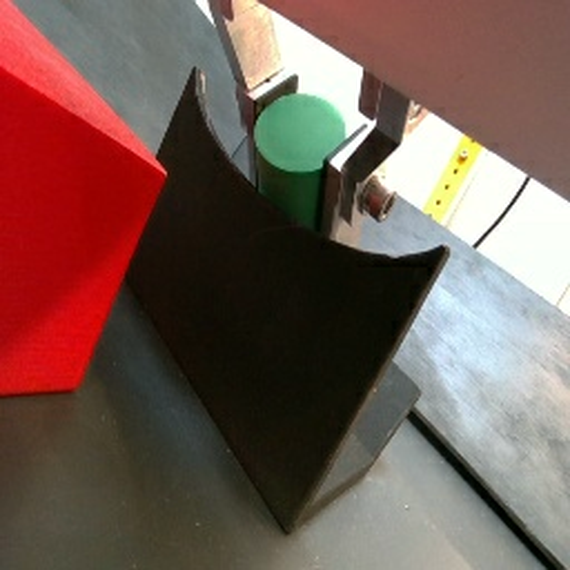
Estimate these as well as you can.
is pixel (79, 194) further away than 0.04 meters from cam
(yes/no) Yes
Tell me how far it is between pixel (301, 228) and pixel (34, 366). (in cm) 7.6 centimeters
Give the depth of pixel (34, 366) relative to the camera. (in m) 0.076 meters
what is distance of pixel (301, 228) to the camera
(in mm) 111 millimeters
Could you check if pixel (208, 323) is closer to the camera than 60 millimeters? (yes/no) No
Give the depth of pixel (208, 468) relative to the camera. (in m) 0.099 meters
